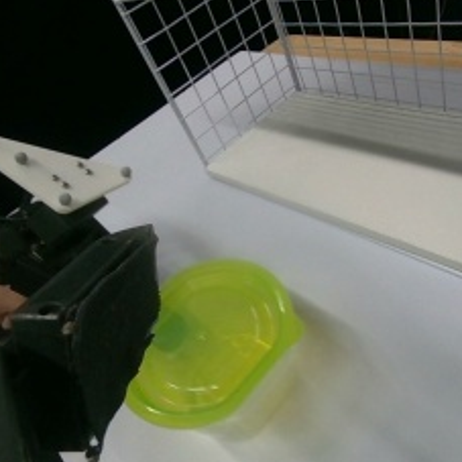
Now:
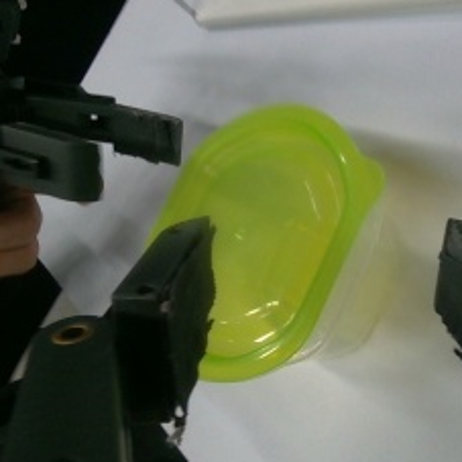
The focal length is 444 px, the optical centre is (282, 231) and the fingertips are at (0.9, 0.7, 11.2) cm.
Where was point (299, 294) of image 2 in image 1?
[232, 385]
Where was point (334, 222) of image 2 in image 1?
[268, 346]
